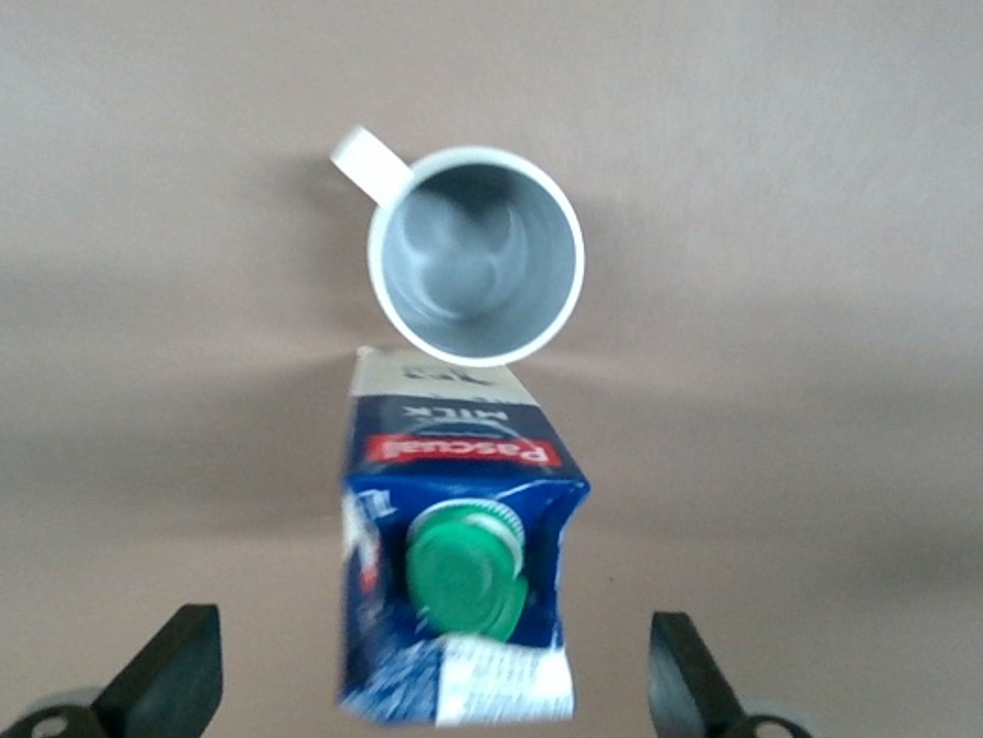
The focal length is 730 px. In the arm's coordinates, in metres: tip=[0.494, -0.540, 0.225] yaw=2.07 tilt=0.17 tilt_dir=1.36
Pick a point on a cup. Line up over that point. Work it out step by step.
Cup: pixel (473, 236)
Spot straight below the gripper: (431, 606)
Error right in the image ≈ 0.035 m
Error up in the image ≈ 0.090 m
Image right, in the arm's axes = (cos(yaw), sin(yaw)) = (cos(2.07), sin(2.07)) = (-0.479, 0.878)
Image up, in the arm's axes = (-sin(yaw), cos(yaw)) = (-0.878, -0.479)
Move = error right × image right + error up × image up = 0.035 × (-0.479, 0.878) + 0.090 × (-0.878, -0.479) = (-0.096, -0.012) m
Goal = tip + move = (0.494, -0.540) + (-0.096, -0.012) = (0.398, -0.552) m
Distance to move = √((-0.096)² + (-0.012)²) = 0.097 m
Lined up already (within 0.02 m)? 0.097 ≥ 0.02, so no
